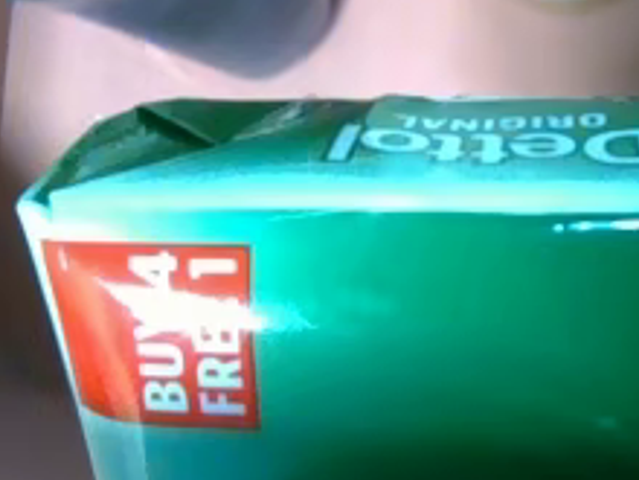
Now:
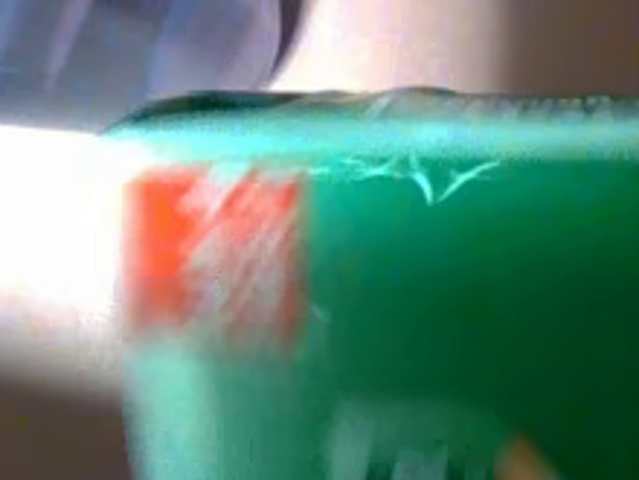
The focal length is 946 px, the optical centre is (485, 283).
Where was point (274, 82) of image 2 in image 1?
[325, 45]
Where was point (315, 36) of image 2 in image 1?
[351, 15]
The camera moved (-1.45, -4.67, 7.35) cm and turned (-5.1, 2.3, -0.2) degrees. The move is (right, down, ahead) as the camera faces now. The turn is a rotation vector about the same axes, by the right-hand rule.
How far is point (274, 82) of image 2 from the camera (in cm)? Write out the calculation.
In image 1: (325, 45)
Lens distortion: small
Corrected for the turn = (325, 45) rotated by (5.1, -2.3, 0.2) degrees = (282, -50)
Disparity in y = -50 - 82 = -132 px
Pixels from centre = -50 - 283 = -333 px
Depth = (focal length * move down - pixels from centre * move ahead) / disparity = (946 * (-4.67) - (-333) * 7.35) / (-132) = (-4417.82 - (-2447.55)) / (-132) = -1970.27 / (-132) = 14.9 cm
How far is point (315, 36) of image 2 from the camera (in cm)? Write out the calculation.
In image 1: (351, 15)
Lens distortion: small
Corrected for the turn = (351, 15) rotated by (5.1, -2.3, 0.2) degrees = (308, -81)
Disparity in y = -81 - 36 = -117 px
Pixels from centre = -81 - 283 = -364 px
Depth = (focal length * move down - pixels from centre * move ahead) / disparity = (946 * (-4.67) - (-364) * 7.35) / (-117) = (-4417.82 - (-2675.4)) / (-117) = -1742.42 / (-117) = 14.9 cm
